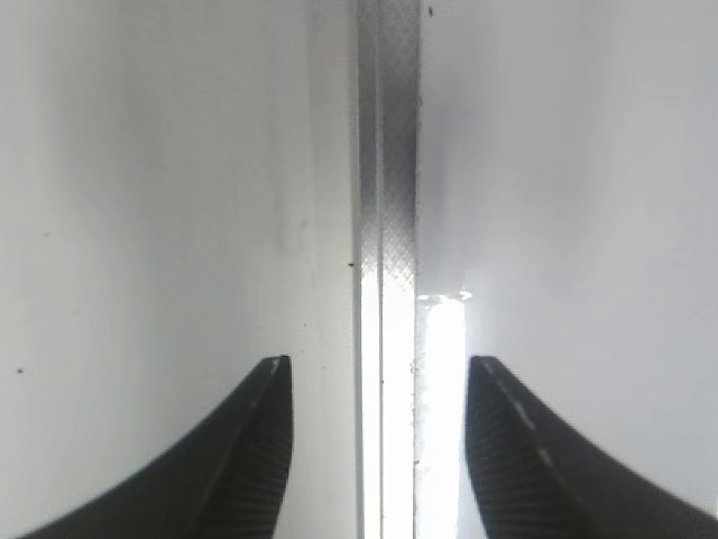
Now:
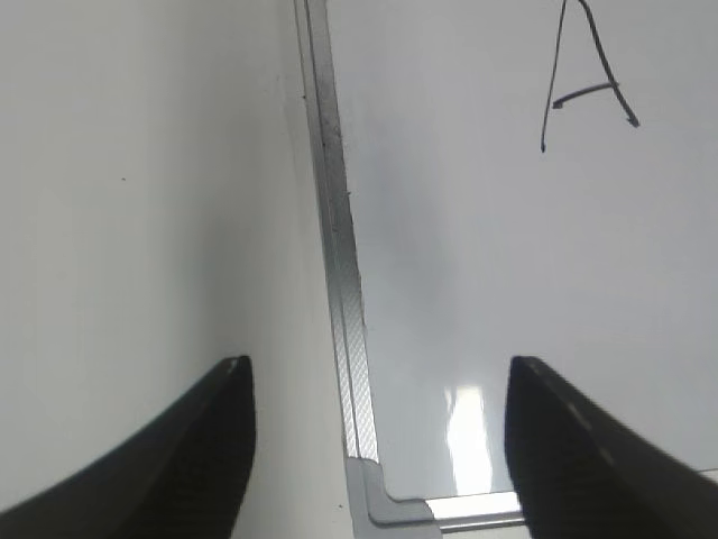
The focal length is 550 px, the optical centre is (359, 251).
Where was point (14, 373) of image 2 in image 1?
out of view
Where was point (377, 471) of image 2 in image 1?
out of view
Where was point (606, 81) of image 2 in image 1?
out of view
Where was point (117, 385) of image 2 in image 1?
out of view
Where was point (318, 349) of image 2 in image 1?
out of view
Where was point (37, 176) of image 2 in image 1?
out of view
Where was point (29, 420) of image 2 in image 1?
out of view
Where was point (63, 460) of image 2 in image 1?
out of view
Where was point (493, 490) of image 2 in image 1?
out of view
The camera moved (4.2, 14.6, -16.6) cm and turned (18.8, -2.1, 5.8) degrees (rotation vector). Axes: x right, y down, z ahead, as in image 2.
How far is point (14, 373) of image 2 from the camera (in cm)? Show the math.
In image 1: out of view, so can't triangulate
Estimated depth ≈ 30.9 cm
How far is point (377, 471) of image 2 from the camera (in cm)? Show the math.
In image 1: out of view, so can't triangulate
Estimated depth ≈ 29.5 cm
